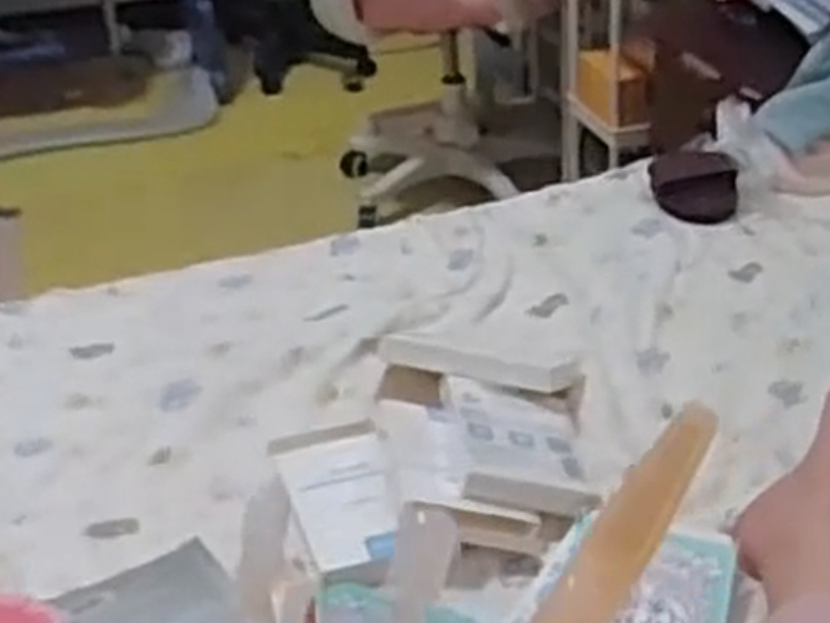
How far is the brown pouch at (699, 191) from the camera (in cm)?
147.6
